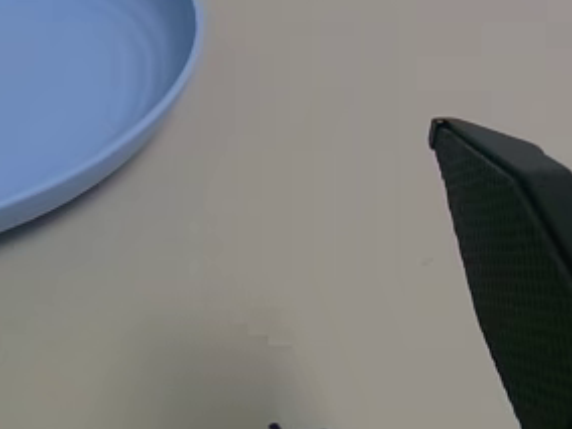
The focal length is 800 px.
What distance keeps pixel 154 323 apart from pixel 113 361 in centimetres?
1.6

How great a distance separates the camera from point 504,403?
0.214m

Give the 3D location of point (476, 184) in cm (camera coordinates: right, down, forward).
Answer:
(2.6, -0.5, 11.7)

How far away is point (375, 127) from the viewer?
0.285 meters

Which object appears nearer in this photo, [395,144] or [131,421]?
[131,421]

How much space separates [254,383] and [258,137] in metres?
0.096

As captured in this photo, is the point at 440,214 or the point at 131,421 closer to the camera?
the point at 131,421

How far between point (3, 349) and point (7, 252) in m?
0.033

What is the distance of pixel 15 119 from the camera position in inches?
10.20

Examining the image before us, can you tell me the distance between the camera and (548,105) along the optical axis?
30.1 cm

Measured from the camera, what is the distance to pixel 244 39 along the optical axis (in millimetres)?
318

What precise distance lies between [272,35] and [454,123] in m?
0.207

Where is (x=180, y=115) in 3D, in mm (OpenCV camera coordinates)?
(-37, -35, 278)

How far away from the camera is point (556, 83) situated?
31.2 centimetres

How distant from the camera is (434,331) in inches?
8.92

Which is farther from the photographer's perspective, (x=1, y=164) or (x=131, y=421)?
(x=1, y=164)

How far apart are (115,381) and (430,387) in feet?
0.260

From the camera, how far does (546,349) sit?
0.099m

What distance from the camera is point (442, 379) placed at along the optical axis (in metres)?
0.216

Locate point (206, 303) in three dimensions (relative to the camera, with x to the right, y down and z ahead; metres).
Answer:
(-0.022, 0.024, 0.223)

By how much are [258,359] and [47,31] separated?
157 millimetres
